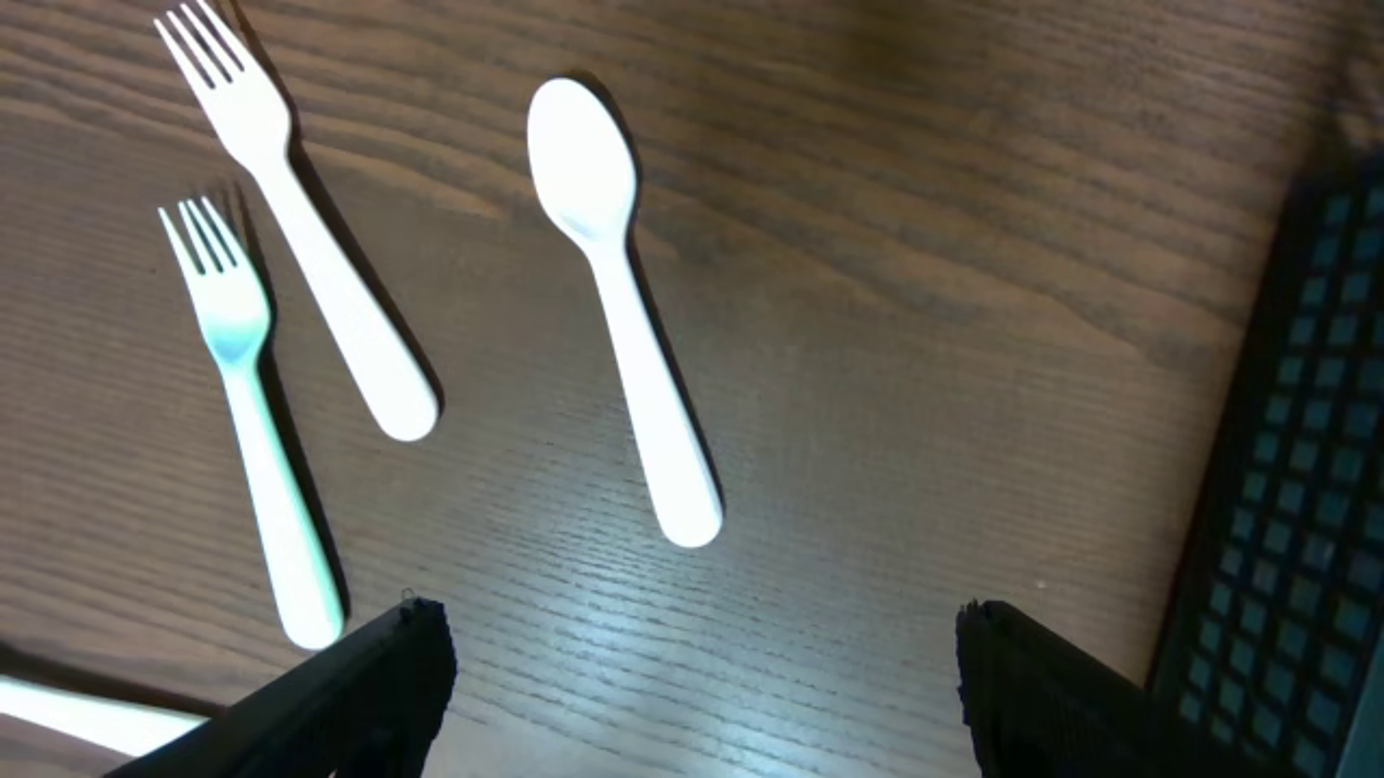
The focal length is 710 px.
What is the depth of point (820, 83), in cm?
23.4
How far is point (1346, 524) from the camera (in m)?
0.18
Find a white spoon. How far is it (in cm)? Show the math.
Pixel: (578, 152)
Edge pixels: (560, 78), (679, 545)
Apparent span = √((679 − 560)² + (545 − 78)²) = 482 px
True span ≈ 16.1 cm
Distance = focal length × true span / apparent span = 710 × 16.1 / 482 = 23.7 cm
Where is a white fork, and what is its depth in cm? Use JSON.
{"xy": [228, 78], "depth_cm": 23.8}
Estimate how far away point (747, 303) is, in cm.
24.1
